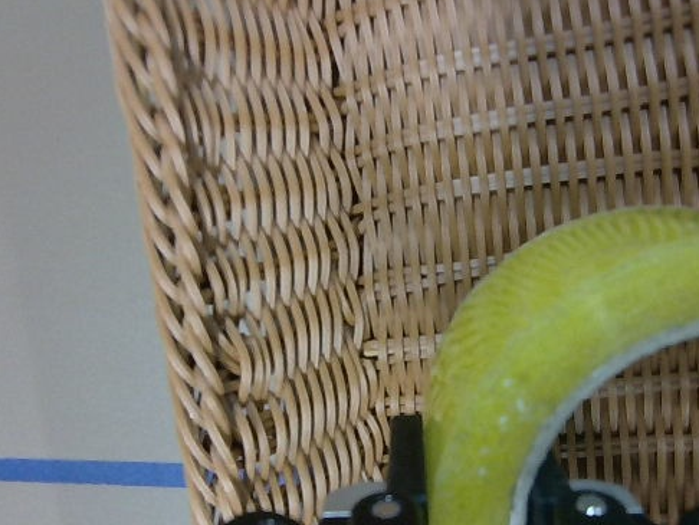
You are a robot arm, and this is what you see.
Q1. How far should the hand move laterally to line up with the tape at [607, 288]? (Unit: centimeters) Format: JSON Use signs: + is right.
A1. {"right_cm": 2.4}

